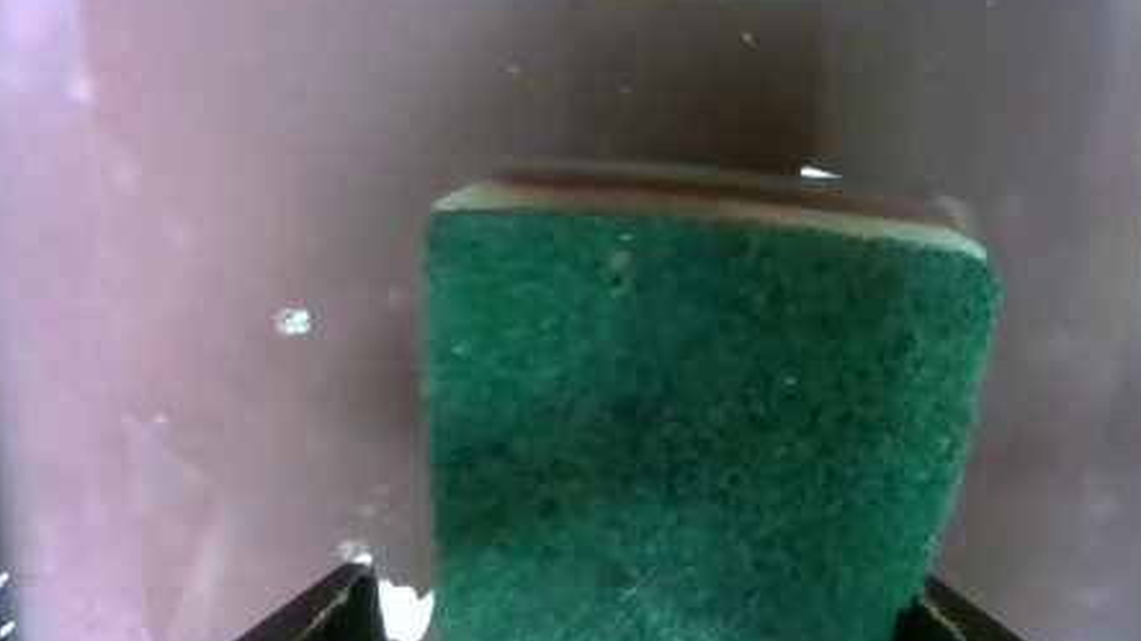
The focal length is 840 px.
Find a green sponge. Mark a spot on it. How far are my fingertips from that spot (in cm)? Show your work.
Where the fingertips would meet: at (627, 611), depth ~ 9.5 cm
Green sponge: at (707, 346), depth ~ 7.8 cm
Forward = object depth - fingertip depth = 7.8 - 9.5 = -1.7 cm
Right of the fingertips ~ 0.7 cm
Down from the fingertips ~ -3.1 cm
Total distance = sqrt(forward**2 + right**2 + down**2) = sqrt((-1.7)**2 + 0.7**2 + (-3.1)**2) = 3.6 cm
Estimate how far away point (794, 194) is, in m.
0.103
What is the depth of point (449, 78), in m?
0.103
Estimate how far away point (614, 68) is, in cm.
10.1
